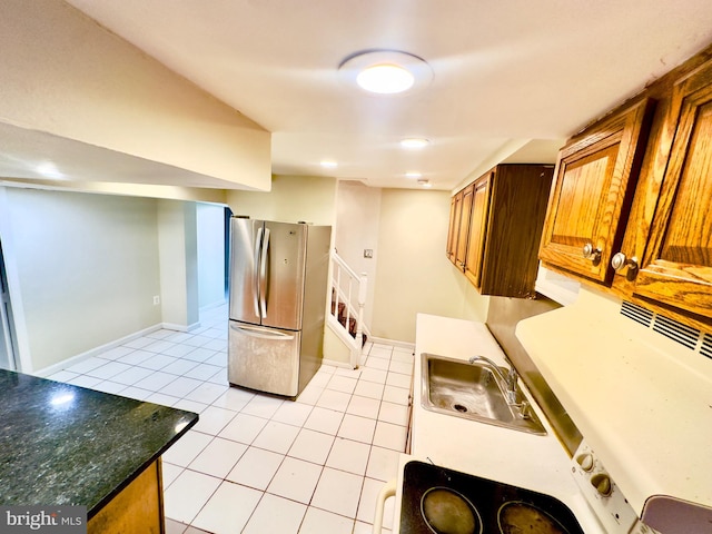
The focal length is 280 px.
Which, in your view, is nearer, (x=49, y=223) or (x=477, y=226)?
(x=477, y=226)

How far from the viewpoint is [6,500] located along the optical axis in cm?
77

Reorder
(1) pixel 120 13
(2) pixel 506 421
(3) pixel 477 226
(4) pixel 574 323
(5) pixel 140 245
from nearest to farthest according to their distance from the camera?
(1) pixel 120 13, (4) pixel 574 323, (2) pixel 506 421, (3) pixel 477 226, (5) pixel 140 245

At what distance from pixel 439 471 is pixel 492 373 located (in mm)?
965

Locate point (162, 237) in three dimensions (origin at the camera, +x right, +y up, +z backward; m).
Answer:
(-2.66, 0.41, -3.80)

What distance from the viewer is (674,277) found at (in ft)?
1.76

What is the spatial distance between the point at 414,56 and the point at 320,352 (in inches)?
122

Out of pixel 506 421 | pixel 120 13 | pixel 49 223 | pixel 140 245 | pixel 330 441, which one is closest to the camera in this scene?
pixel 120 13

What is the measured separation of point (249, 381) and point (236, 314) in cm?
68

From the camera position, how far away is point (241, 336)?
2.67m

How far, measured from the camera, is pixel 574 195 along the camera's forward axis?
0.97 metres

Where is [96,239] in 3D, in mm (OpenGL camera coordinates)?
(-2894, 304, -3072)

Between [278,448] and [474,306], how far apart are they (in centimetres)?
240

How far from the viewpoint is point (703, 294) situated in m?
0.48

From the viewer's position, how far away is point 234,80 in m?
0.83

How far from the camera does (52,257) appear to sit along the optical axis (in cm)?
272

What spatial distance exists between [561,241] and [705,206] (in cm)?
52

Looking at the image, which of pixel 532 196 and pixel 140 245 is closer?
pixel 532 196

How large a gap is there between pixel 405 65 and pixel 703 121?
0.61 meters

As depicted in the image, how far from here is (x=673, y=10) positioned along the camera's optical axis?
47cm

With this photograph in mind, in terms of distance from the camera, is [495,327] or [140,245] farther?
[140,245]

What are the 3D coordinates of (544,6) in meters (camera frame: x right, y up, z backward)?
(0.33, 0.46, -0.48)

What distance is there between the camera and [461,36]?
1.88ft
